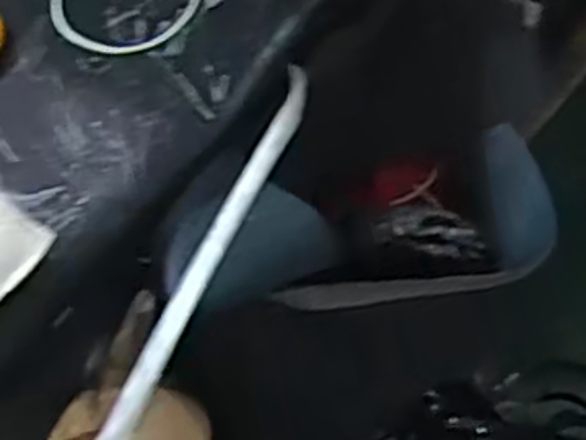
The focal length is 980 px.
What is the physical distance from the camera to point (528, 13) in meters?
1.055

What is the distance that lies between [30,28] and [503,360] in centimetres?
76.8

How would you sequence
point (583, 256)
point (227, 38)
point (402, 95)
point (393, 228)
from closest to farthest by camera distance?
point (227, 38) → point (393, 228) → point (402, 95) → point (583, 256)

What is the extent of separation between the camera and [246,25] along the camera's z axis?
18.34 inches

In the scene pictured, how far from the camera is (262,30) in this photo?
0.467m

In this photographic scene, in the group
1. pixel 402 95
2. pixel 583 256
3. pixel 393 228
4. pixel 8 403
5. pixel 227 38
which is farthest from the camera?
pixel 583 256

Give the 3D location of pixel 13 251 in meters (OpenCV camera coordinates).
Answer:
(-0.108, 0.012, 0.370)

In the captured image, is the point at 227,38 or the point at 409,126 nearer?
the point at 227,38

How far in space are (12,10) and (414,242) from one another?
0.767 ft

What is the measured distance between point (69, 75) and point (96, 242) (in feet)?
0.292

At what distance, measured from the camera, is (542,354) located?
3.629 feet

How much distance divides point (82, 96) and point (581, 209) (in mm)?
883

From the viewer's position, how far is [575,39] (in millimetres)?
1332

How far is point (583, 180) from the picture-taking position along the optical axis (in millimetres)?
1239

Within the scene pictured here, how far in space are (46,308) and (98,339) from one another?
35 millimetres

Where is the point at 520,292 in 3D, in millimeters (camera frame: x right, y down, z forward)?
(247, 79, 1113)

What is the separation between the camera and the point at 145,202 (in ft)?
1.345

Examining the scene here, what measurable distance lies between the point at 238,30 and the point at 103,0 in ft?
0.227

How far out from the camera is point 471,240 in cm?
52.6

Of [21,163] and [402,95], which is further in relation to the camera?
[402,95]

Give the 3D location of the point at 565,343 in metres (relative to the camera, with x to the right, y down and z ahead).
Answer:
(0.298, 0.134, 1.122)

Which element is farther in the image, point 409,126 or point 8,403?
point 409,126

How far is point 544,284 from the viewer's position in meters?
1.133
